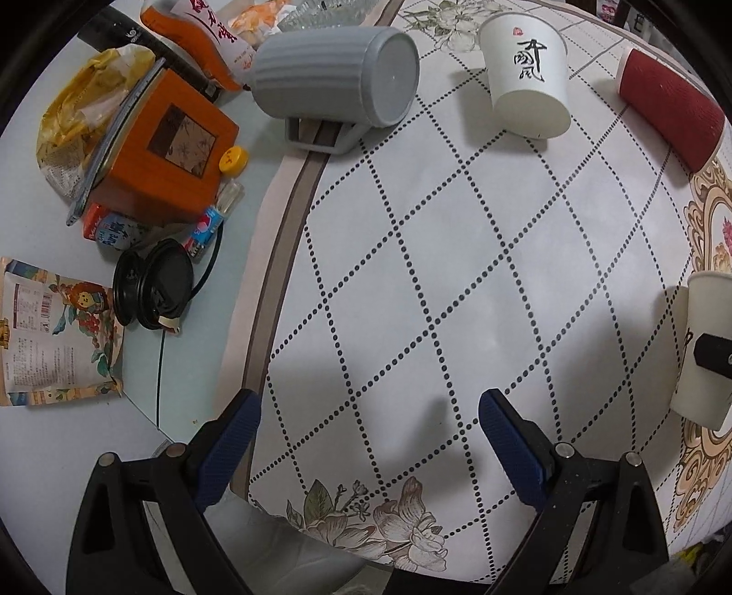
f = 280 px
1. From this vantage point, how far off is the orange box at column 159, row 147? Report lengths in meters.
Roughly 0.16 m from the viewpoint.
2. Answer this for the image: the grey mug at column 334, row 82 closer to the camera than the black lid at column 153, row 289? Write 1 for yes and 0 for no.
1
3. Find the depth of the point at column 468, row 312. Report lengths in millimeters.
It's 153 mm away.
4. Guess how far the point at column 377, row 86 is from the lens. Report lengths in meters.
I'd estimate 0.13 m.
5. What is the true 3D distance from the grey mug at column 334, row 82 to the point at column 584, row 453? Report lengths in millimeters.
About 277 mm apart.
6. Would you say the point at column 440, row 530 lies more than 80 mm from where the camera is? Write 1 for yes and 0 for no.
1
